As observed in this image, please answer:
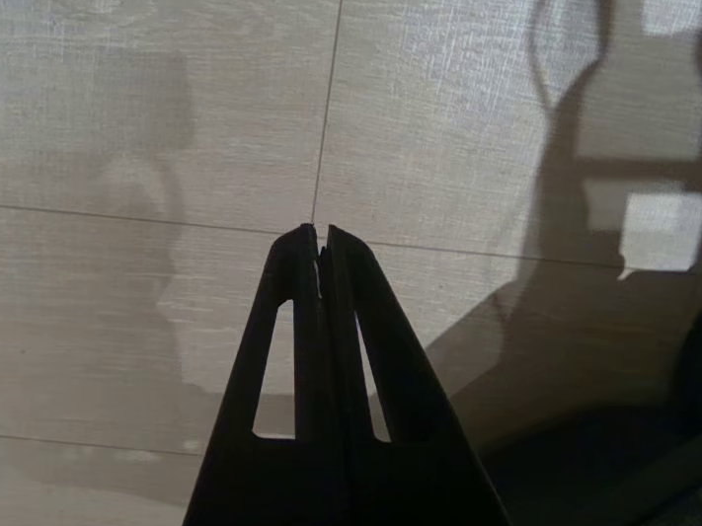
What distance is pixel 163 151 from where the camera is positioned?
0.420m

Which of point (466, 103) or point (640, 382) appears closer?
point (466, 103)

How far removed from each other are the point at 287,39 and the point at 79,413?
0.326 meters

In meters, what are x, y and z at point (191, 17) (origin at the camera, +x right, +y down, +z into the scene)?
(-0.100, -0.154, 0.393)

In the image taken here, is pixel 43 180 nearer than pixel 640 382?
Yes

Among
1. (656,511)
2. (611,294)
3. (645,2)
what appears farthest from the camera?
(611,294)

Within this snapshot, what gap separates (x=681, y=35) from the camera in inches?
16.99

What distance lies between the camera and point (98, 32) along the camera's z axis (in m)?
0.389

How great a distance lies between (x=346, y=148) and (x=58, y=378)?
0.924 feet

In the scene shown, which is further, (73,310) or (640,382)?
(640,382)

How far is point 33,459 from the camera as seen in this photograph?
498 mm

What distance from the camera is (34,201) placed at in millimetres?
422

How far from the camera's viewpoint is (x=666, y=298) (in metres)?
0.502

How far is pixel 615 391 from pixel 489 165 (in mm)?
215

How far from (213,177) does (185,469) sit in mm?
248

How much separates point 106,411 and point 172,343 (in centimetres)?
8.4

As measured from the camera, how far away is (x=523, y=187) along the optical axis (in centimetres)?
45.8

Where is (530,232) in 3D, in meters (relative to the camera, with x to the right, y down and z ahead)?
(0.124, -0.022, 0.470)

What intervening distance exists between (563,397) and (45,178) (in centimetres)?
42.1

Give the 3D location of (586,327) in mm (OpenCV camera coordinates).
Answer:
(173, 48, 503)

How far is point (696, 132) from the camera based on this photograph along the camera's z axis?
45.7 centimetres

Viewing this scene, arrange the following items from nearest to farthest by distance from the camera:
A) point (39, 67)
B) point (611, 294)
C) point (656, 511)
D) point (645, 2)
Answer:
point (656, 511) → point (39, 67) → point (645, 2) → point (611, 294)

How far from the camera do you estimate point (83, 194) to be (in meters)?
0.425
